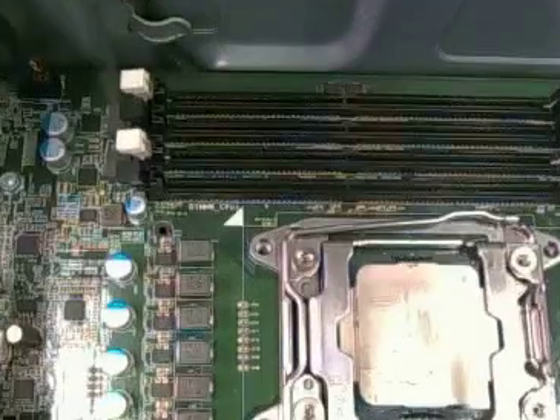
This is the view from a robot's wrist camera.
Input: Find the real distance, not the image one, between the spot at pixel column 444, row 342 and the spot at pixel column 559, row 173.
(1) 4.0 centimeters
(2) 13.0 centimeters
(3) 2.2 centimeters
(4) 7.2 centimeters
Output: (4)
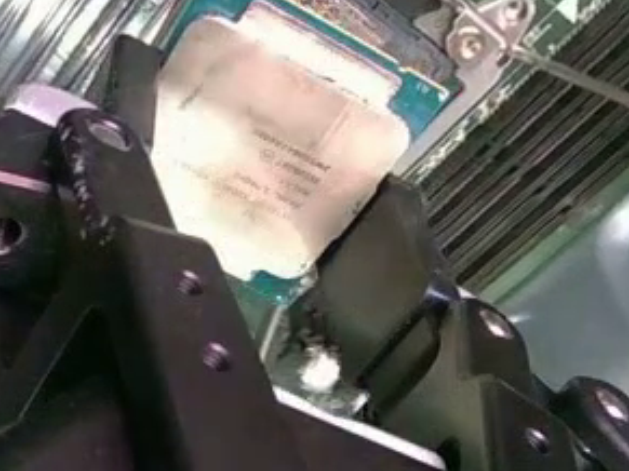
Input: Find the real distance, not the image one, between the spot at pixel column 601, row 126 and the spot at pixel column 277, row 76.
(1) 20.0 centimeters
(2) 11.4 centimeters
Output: (2)
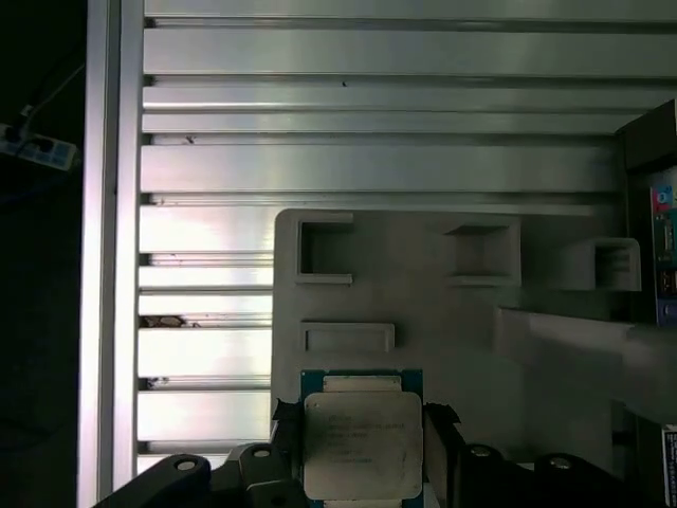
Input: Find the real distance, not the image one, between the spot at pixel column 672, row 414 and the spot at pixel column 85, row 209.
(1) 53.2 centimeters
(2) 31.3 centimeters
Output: (2)
